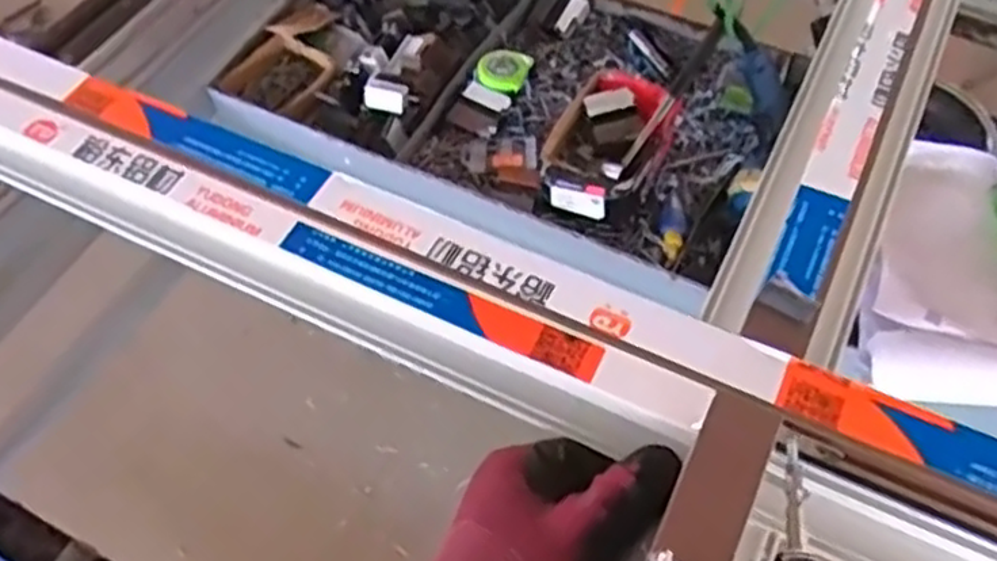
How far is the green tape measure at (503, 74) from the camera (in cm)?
113.7
